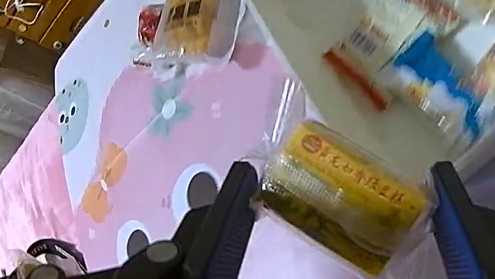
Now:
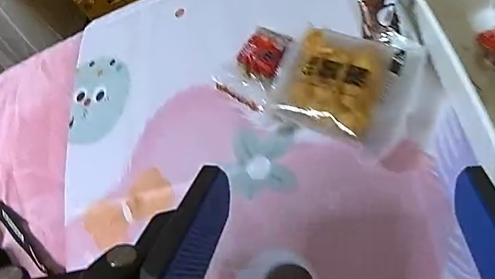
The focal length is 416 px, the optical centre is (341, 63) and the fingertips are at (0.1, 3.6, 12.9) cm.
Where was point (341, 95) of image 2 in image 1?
[192, 27]
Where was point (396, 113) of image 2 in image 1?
[233, 23]
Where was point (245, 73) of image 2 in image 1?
[143, 43]
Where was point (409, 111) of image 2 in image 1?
[241, 18]
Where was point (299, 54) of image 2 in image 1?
[165, 11]
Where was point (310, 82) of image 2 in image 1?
[171, 28]
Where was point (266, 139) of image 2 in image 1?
[170, 86]
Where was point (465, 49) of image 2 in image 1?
out of view
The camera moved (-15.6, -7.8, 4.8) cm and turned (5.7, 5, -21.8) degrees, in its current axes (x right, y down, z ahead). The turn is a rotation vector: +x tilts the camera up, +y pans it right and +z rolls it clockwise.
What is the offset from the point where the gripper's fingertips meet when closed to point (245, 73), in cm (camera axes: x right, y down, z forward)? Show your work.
Match in image 1: (143, 43)
Lens distortion: too large to triangulate
Depth by eye ≈ 36.7 cm
Right of the camera ≈ -8.7 cm
Down from the camera ≈ 0.9 cm
From the fingertips = (right, down, depth) - fingertips = (-8.7, 0.9, 36.7) - (0.1, 3.6, 12.9) = (-8.8, -2.7, 23.8) cm
Between the fingers? no
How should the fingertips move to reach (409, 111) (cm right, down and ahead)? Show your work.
Match in image 1: (241, 18)
Lens distortion: small
With the camera's turn undone = (241, 18) rotated by (-5.7, -5, 21.8) degrees = (220, 17)
Disparity in x = 220 - 409 = -189 px
Pixels from centre = 220 - 341 = -121 px
Depth = (focal length * move right - pixels from centre * move ahead) / disparity = (416 * (-15.6) - (-121) * 4.8) / (-189) = (-6489.6 - (-580.8)) / (-189) = -5908.8 / (-189) = 31.3 cm
Right of the camera = (x - centre x) * depth / focal length = (409 - 341) * 31.3 / 416 = 5.1 cm
Down from the camera = (y - centre y) * depth / focal length = (111 - 63) * 31.3 / 416 = 3.6 cm
From the fingertips = (right, down, depth) - fingertips = (5.1, 3.6, 31.3) - (0.1, 3.6, 12.9) = (5.0, 0.0, 18.4) cm
Between the fingers? no
